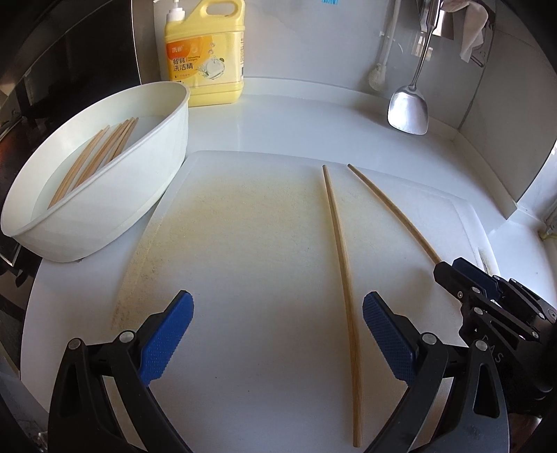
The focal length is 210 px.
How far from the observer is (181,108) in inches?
6.06

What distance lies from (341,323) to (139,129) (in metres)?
0.341

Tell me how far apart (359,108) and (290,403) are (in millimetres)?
491

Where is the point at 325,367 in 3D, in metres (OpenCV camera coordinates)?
(0.029, 0.082, 0.109)

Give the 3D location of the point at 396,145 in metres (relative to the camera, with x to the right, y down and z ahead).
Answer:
(0.196, -0.145, 0.295)

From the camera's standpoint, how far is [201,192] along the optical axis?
7.28 inches

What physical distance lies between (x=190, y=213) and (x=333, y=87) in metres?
0.383

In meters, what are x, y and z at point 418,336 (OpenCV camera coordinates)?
(0.055, 0.040, 0.063)

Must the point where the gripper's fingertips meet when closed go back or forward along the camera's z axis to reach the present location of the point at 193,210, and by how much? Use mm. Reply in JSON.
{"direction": "forward", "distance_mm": 42}

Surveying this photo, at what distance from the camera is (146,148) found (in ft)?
0.422

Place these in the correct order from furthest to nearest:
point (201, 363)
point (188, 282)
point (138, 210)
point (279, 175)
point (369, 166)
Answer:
point (369, 166) → point (279, 175) → point (138, 210) → point (188, 282) → point (201, 363)

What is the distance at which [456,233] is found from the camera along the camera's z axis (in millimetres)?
182

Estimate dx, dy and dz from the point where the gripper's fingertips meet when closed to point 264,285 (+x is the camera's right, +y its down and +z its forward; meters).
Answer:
(-0.009, 0.000, 0.008)

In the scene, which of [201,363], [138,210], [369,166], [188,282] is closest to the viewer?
[201,363]

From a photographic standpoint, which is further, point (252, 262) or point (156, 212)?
point (156, 212)

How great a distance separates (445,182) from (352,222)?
0.230 m

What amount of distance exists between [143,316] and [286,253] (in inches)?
4.46

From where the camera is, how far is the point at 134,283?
130 mm

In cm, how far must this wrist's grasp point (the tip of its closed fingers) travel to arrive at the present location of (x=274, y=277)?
1.3

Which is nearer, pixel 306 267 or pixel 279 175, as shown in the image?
pixel 306 267

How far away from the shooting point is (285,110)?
325 mm

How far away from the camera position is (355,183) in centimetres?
20.7

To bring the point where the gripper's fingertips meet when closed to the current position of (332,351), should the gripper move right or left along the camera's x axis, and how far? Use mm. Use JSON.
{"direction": "right", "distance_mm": 34}

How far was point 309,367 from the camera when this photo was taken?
0.109 m

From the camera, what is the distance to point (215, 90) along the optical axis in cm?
30.6

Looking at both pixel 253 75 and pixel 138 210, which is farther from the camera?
pixel 253 75

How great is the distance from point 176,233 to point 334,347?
0.142m
